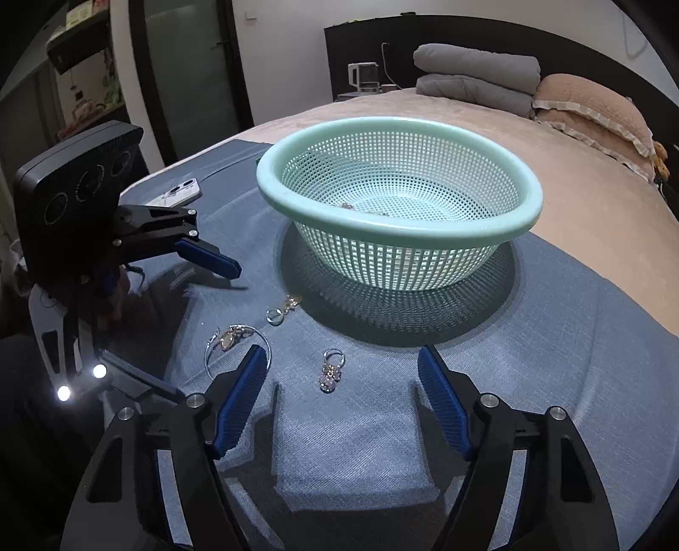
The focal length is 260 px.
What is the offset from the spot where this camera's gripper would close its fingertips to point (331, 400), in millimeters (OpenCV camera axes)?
(-5, 29, 5)

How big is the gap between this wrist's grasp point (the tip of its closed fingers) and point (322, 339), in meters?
0.04

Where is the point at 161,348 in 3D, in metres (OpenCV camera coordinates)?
(-0.137, 0.051, 0.164)

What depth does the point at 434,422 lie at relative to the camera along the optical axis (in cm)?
11.8

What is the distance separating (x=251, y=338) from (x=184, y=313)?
7.3 centimetres

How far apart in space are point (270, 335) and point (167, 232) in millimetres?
108

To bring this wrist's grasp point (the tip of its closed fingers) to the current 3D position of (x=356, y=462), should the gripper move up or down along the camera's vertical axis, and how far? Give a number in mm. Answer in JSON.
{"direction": "down", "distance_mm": 54}

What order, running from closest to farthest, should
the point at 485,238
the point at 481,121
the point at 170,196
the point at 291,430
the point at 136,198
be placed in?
the point at 485,238, the point at 291,430, the point at 170,196, the point at 136,198, the point at 481,121

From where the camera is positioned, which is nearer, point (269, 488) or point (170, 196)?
point (269, 488)

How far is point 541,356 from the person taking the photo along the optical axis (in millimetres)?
129

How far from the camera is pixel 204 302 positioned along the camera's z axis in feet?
0.63

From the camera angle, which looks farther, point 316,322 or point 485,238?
point 316,322

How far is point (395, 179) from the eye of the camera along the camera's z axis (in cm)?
26.3

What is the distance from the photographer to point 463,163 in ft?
0.70

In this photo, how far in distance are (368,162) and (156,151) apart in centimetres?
158.7

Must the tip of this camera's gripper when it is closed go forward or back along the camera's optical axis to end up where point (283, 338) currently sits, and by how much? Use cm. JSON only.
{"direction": "forward", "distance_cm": 3.5}

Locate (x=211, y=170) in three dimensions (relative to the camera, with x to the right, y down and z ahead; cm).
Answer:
(-24.3, -21.5, 42.4)

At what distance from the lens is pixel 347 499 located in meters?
0.10

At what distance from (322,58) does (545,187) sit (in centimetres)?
218.0

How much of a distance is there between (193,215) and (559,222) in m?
0.38

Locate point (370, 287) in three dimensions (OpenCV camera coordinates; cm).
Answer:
(2.3, 0.3, 18.7)

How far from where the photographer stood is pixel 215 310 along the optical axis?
0.19 meters

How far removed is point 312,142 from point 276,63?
1894 mm

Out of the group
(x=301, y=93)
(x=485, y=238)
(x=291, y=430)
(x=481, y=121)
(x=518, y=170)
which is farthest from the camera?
(x=301, y=93)

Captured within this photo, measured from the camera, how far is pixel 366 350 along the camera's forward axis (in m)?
0.15

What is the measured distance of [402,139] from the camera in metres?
0.24

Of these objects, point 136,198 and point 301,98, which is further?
point 301,98
